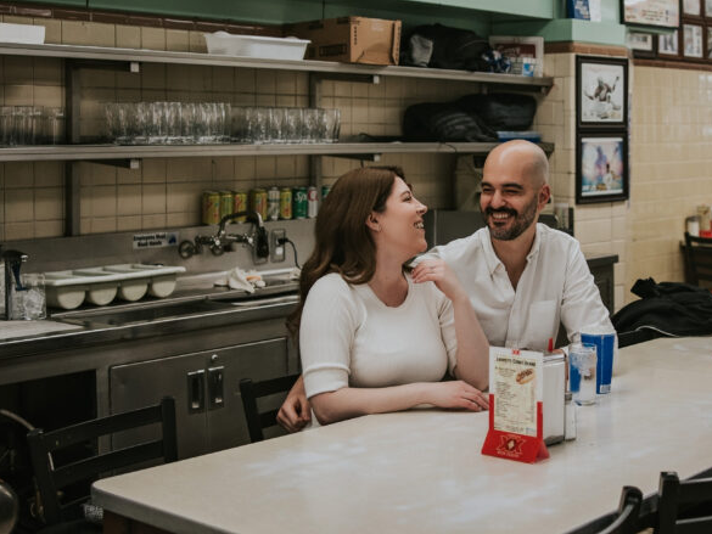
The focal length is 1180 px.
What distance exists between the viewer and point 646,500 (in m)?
2.42

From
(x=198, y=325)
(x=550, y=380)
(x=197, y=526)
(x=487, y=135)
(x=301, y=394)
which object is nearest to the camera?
(x=197, y=526)

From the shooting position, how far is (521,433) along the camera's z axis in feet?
8.90

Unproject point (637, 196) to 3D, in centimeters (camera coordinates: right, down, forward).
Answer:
(206, -52, 851)

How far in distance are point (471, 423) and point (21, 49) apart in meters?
2.36

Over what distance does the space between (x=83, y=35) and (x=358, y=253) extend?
2.33 meters

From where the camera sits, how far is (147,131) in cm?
499

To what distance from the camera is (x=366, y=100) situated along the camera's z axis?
6439 millimetres

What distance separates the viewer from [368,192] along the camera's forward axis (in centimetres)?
338

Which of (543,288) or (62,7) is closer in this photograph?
(543,288)

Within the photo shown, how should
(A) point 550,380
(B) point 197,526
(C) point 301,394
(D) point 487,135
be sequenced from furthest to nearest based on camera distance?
(D) point 487,135 > (C) point 301,394 > (A) point 550,380 > (B) point 197,526

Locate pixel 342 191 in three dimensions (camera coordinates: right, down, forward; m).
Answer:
(-0.04, -0.22, 3.42)

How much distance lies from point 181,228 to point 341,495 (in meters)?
3.20

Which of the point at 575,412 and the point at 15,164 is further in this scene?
the point at 15,164

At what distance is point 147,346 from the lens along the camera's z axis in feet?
15.0

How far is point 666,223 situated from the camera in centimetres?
886

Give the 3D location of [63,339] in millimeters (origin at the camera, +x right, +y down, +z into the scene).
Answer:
(-1031, 260, 4238)

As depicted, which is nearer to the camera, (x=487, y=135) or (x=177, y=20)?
(x=177, y=20)

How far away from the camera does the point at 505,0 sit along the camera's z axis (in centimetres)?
663

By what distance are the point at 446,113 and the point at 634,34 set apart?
8.24 feet

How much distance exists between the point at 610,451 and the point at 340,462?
2.15 ft

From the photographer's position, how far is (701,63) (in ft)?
30.1

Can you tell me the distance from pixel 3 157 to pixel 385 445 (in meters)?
2.19
